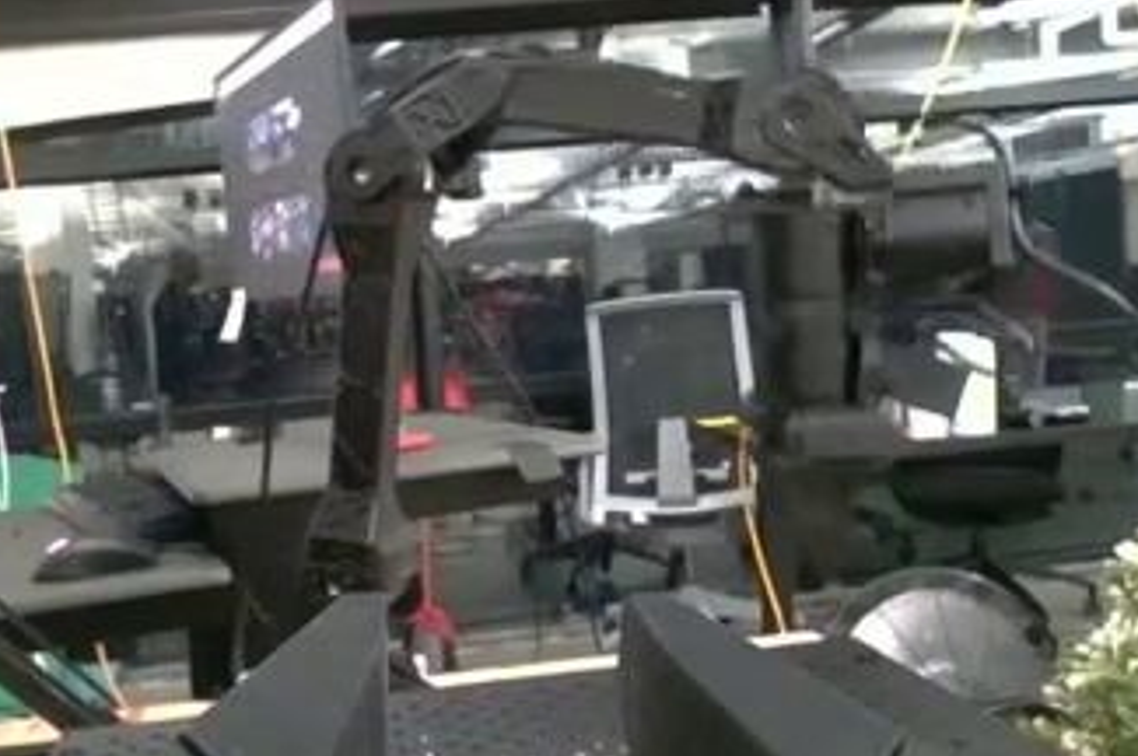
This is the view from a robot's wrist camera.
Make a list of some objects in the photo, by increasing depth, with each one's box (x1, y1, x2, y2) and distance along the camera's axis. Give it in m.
black computer mouse: [32, 539, 158, 584]; 1.199 m
gray office chair: [522, 290, 753, 616]; 3.510 m

